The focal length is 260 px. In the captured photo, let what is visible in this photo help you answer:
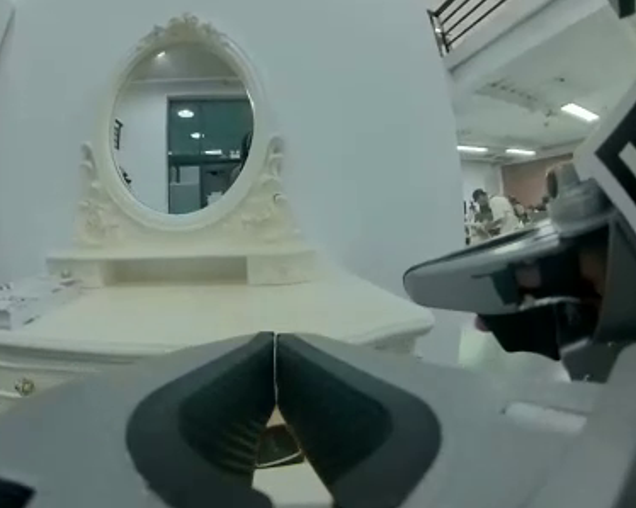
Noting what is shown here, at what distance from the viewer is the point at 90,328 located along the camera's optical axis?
1.081ft

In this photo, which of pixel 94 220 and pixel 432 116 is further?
pixel 432 116

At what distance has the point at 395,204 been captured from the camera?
2.722ft

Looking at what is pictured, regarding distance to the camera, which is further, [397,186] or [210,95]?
[397,186]

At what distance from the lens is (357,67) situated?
0.728m

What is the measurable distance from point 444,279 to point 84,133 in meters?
0.897

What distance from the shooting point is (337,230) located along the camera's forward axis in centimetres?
78.0

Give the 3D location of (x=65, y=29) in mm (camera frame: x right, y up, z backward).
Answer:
(-828, 730, -396)

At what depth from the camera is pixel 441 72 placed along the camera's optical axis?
2.733 feet

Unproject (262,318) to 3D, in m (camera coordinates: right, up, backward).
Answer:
(-0.093, -0.113, -0.435)

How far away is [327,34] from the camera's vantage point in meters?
0.679

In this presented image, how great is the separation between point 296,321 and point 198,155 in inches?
21.50

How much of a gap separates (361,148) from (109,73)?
0.824 meters

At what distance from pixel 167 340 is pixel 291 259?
336mm

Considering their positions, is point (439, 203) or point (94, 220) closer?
point (94, 220)

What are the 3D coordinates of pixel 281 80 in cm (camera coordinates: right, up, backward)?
(-9.9, 52.5, -66.1)

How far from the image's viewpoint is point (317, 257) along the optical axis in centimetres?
63.6

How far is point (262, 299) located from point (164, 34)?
816mm

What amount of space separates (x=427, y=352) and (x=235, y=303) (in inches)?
30.18

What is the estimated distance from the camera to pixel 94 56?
46.1 centimetres

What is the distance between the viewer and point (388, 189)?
0.815m
